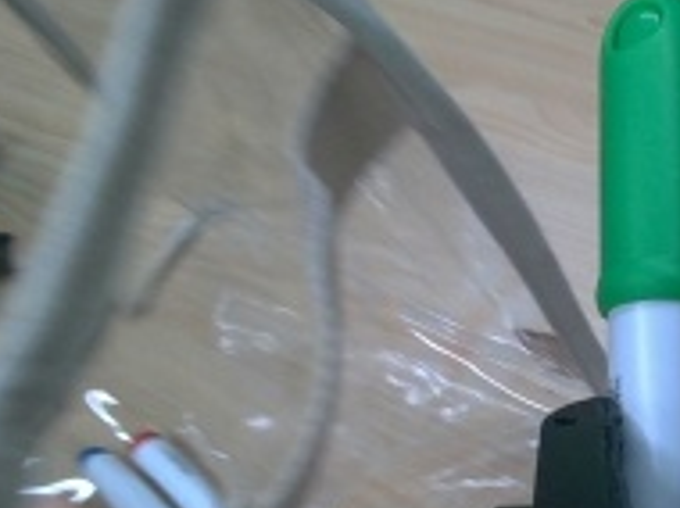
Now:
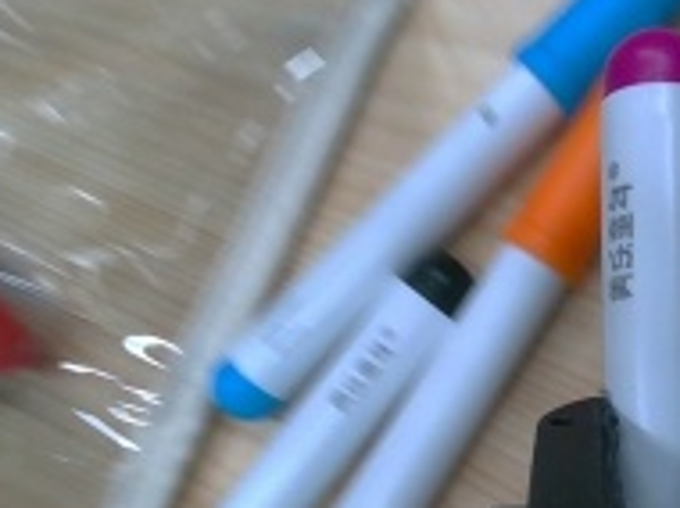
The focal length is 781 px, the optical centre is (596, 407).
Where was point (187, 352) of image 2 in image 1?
out of view
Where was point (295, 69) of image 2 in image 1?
hidden
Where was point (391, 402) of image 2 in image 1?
out of view
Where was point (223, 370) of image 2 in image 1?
out of view
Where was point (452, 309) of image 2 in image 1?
out of view
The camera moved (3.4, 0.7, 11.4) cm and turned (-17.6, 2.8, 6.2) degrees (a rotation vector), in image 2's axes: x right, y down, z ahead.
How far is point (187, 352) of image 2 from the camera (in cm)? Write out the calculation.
In image 1: out of view, so can't triangulate
Depth by eye ≈ 16.2 cm
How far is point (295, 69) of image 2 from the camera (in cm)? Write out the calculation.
In image 1: hidden, so can't triangulate
Depth by eye ≈ 17.4 cm
